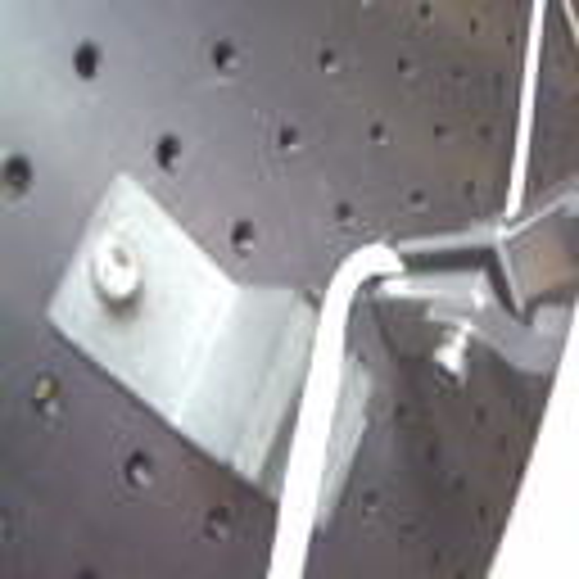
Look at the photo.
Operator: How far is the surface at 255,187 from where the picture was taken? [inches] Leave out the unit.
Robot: 4.5
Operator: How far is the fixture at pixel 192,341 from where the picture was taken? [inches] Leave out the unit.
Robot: 4.0
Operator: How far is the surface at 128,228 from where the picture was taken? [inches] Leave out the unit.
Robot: 3.7
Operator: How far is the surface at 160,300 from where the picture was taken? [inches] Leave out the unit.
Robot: 3.9
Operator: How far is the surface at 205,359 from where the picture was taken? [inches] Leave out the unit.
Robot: 4.0
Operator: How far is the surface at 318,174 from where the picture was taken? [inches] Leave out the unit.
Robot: 5.0
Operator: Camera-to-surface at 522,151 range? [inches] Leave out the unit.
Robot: 7.4
